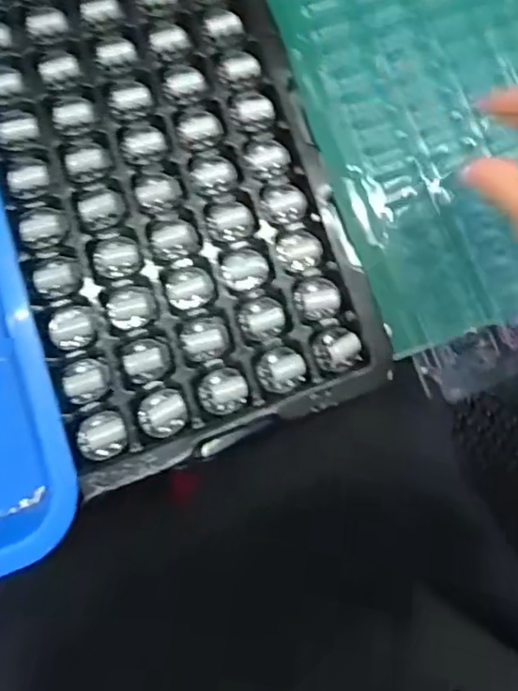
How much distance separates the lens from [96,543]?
1.746 feet

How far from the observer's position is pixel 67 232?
36.6cm

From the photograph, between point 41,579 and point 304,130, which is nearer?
point 304,130

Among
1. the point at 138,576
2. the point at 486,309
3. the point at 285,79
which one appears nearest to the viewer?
the point at 285,79

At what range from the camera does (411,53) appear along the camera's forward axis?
15.31 inches

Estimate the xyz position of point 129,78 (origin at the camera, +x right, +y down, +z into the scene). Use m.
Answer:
(-0.087, -0.180, 0.364)

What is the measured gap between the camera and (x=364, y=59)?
386mm

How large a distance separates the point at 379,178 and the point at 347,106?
0.187 ft

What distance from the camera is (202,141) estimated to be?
0.376 meters

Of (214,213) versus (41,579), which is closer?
(214,213)

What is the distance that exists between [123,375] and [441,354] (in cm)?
20.2

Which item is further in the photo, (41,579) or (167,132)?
(41,579)

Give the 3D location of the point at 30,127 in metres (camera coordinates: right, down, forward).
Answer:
(-0.148, -0.145, 0.362)

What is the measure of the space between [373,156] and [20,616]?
0.427 m

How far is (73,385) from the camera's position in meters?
0.371

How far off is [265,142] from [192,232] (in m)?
0.077

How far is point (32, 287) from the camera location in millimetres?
362

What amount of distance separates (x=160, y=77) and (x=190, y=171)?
0.068 metres

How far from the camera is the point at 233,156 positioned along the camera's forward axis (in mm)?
367

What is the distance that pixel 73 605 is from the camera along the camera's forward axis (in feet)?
1.608

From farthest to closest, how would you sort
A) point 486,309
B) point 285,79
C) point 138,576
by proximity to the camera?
point 138,576
point 486,309
point 285,79

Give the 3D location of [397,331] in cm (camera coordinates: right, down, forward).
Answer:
(9.2, -1.7, 40.4)

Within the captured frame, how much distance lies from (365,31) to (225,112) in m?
0.125
